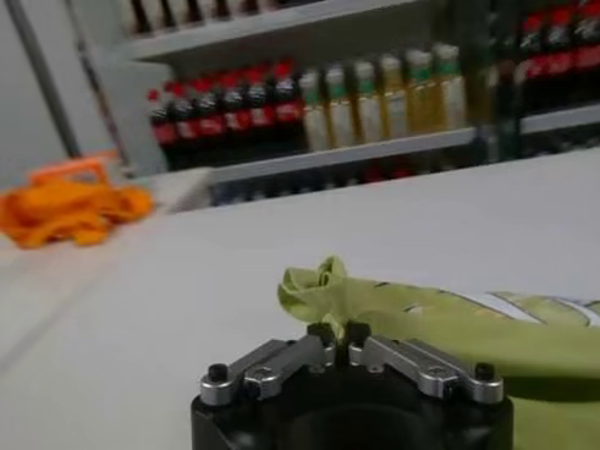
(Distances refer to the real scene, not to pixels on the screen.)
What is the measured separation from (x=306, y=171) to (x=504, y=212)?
915mm

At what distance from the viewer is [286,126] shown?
1102mm

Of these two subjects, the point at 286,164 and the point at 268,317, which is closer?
the point at 268,317

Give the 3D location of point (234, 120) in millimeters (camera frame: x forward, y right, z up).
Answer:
(1104, -178, 283)

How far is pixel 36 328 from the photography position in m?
0.424

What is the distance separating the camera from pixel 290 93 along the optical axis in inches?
42.04

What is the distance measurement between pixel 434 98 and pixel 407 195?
619 mm

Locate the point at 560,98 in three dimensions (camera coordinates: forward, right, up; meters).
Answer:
(1.010, 0.669, 0.324)

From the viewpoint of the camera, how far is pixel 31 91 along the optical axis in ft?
5.681

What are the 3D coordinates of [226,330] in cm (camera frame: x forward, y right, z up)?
(35.5, -6.4, -9.3)

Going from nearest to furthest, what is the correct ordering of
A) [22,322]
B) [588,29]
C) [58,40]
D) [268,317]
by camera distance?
[268,317] → [22,322] → [588,29] → [58,40]

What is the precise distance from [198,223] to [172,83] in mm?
719

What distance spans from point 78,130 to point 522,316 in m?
1.926

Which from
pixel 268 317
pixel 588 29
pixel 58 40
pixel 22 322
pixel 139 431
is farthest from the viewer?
pixel 58 40

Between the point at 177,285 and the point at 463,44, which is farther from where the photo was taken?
the point at 463,44

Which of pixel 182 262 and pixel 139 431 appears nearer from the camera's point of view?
pixel 139 431

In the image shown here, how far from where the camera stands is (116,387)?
318 mm

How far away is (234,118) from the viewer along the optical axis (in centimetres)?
110.2

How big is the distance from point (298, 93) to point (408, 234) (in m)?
0.737

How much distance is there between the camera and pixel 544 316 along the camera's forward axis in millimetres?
268

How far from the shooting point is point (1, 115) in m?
1.787

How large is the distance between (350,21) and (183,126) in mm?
608

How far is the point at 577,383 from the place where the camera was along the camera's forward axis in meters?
0.239
